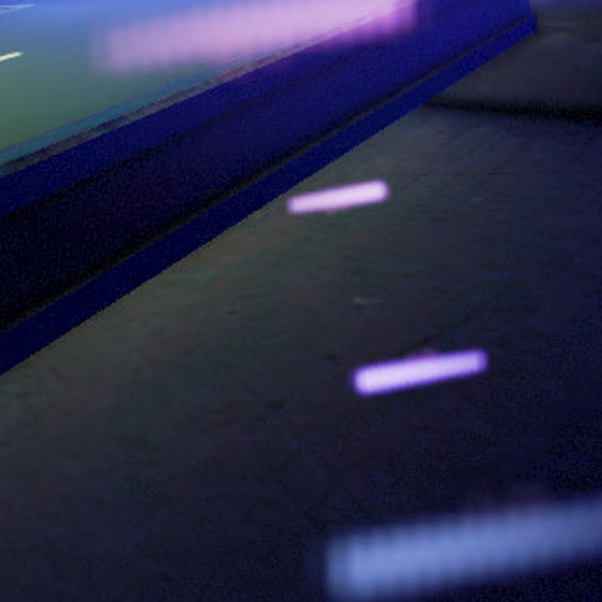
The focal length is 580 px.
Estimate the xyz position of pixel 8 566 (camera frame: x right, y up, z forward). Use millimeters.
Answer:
(-657, -603, 1455)

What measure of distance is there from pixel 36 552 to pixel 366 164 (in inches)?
84.3

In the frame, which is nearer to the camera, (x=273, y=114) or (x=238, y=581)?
(x=238, y=581)

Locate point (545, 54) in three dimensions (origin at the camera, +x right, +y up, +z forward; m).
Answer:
(1.36, 1.37, 2.98)

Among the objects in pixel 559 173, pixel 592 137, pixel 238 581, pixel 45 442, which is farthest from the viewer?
pixel 592 137

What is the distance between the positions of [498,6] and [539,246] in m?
1.37

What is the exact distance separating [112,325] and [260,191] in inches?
31.6

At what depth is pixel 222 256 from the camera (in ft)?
7.97

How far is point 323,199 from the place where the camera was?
2675mm

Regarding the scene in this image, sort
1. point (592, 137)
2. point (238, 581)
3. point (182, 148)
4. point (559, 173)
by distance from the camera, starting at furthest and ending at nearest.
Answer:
point (592, 137) > point (559, 173) > point (182, 148) > point (238, 581)

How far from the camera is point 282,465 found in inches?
58.7

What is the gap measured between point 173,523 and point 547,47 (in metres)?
2.97

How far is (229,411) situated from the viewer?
66.5 inches

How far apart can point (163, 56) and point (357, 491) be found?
2.21m

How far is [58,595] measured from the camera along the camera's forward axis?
136cm

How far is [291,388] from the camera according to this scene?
171cm

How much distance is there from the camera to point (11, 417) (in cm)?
189

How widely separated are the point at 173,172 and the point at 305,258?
0.80 m

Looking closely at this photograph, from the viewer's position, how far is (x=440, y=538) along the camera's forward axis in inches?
48.4

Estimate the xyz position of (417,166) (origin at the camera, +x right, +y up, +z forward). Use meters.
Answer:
(0.58, 0.67, 2.76)

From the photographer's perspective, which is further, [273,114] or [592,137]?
[592,137]

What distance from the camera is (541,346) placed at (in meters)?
1.60

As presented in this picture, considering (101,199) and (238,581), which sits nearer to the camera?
(238,581)
